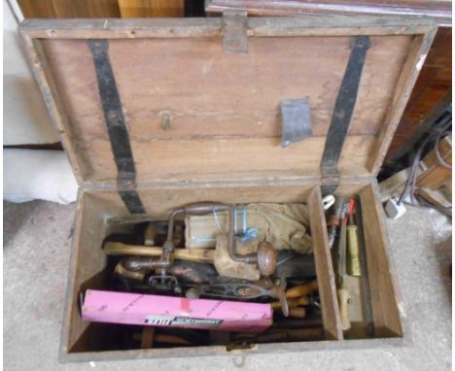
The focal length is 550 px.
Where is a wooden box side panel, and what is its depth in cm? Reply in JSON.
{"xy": [85, 262], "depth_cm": 132.3}
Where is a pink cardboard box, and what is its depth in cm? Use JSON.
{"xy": [175, 311], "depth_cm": 128.8}
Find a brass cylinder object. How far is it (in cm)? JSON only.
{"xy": [353, 251], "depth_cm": 142.4}
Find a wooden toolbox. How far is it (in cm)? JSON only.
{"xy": [227, 136], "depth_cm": 126.2}
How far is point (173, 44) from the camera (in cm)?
106.9
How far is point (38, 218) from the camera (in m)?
1.719
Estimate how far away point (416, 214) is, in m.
1.758
